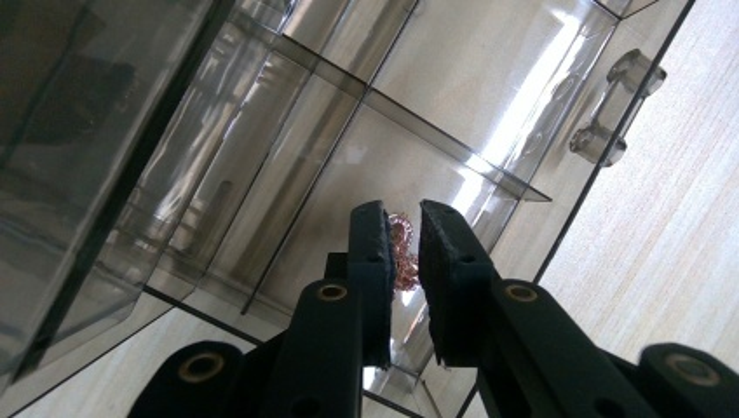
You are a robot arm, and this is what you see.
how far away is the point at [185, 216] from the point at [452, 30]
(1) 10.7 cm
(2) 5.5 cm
1
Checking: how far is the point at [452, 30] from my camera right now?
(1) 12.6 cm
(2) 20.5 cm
1
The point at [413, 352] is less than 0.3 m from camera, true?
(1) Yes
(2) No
1
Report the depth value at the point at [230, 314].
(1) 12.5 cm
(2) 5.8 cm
1
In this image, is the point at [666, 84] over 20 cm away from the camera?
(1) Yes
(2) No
2
